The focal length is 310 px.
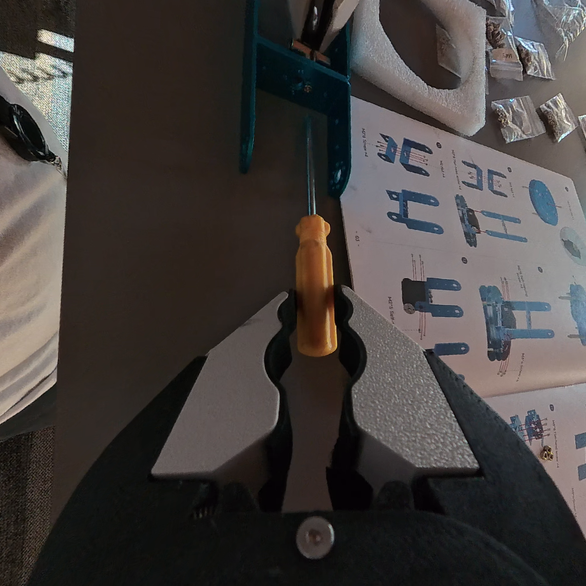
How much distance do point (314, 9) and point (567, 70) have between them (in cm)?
36.6

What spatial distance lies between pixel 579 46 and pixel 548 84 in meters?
0.122

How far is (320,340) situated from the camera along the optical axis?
0.132 metres

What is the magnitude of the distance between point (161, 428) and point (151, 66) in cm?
17.8

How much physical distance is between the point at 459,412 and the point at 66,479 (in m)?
0.141

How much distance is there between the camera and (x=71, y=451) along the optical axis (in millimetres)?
123

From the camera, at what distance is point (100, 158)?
0.154m

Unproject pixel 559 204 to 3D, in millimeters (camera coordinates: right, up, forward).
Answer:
(260, 85, 289)

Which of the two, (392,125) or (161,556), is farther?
(392,125)

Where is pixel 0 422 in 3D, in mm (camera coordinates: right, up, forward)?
(-240, -110, 276)

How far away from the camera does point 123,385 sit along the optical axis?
0.134m

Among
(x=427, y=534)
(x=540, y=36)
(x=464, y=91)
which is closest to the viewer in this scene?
(x=427, y=534)

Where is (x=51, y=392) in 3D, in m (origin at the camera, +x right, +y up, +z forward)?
(-0.229, -0.098, 0.317)

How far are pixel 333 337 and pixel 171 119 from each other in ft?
0.442

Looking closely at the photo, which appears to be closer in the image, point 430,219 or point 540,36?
point 430,219

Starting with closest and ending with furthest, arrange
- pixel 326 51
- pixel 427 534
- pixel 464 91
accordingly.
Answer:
pixel 427 534, pixel 326 51, pixel 464 91

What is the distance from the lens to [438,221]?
21.9cm

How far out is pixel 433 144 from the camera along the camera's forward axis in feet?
0.789

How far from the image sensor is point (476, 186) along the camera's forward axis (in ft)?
0.812

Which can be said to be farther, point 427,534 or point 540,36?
point 540,36

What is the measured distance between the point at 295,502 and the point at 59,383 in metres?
0.114

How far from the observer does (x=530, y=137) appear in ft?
0.972

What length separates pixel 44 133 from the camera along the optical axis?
8.78 inches
